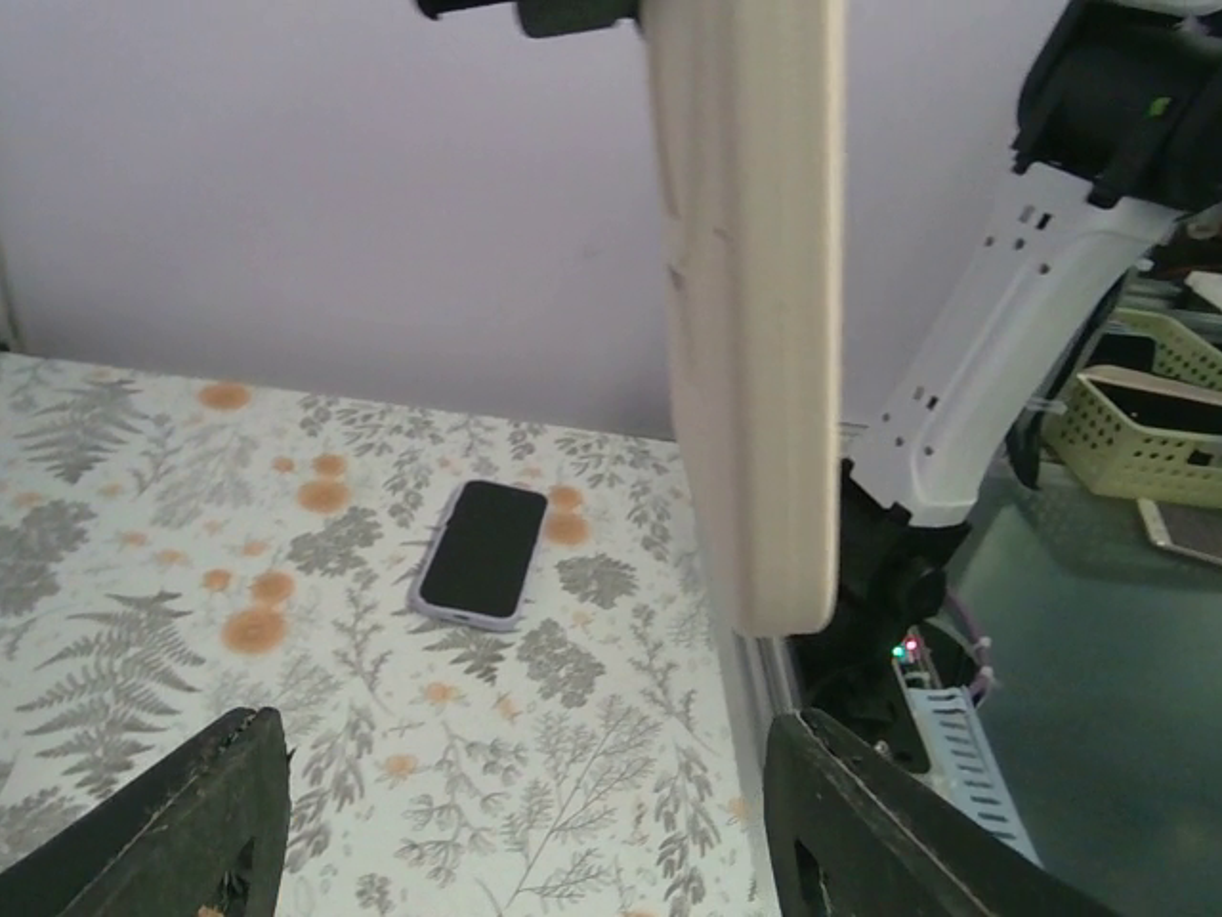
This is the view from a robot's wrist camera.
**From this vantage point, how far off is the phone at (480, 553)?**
Depth: 621 millimetres.

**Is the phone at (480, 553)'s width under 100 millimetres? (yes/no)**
Yes

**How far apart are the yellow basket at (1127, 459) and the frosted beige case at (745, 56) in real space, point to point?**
Somewhere around 874 millimetres.

